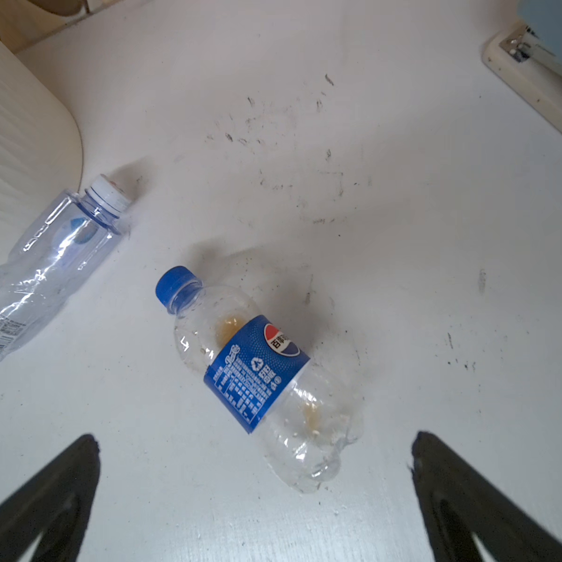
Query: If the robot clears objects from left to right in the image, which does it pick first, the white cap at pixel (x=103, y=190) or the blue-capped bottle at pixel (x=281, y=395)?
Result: The white cap
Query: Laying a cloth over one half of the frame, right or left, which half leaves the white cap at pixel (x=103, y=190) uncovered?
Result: Right
